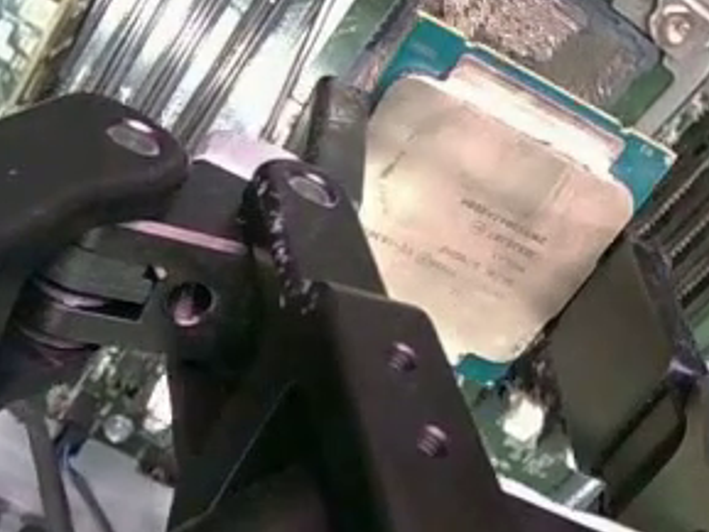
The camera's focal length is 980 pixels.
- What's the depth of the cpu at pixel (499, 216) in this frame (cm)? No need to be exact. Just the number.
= 15
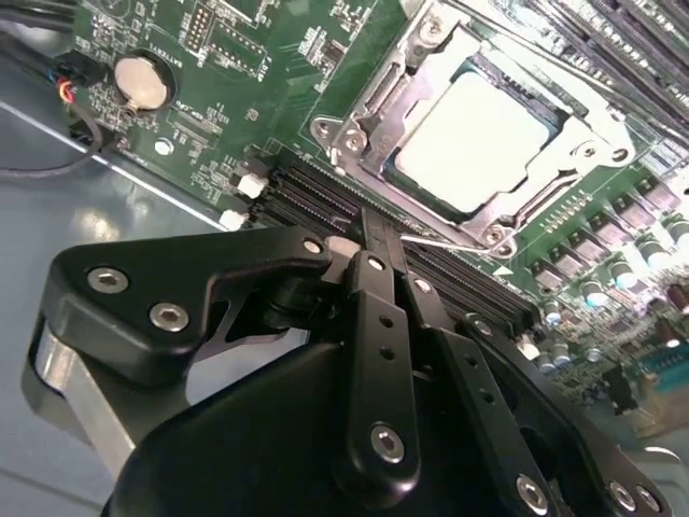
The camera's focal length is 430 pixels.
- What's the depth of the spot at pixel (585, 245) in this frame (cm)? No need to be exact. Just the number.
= 17
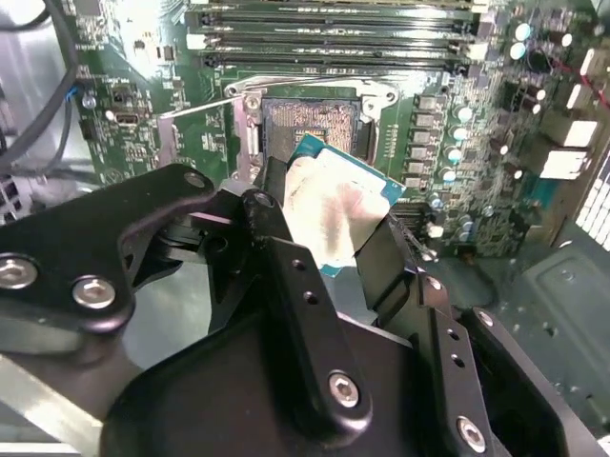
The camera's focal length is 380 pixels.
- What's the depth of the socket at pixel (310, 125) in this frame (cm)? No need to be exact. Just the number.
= 23
